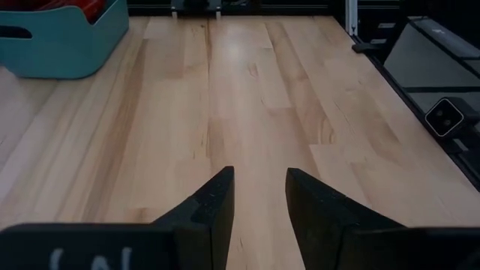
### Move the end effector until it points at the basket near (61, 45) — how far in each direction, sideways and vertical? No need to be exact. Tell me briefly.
Correction is 0.28 meters left and 0.06 meters up.

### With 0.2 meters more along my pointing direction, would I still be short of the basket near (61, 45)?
Yes

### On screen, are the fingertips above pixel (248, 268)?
Yes.

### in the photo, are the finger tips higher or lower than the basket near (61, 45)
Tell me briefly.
In the photo, the finger tips appear lower than the basket near (61, 45).

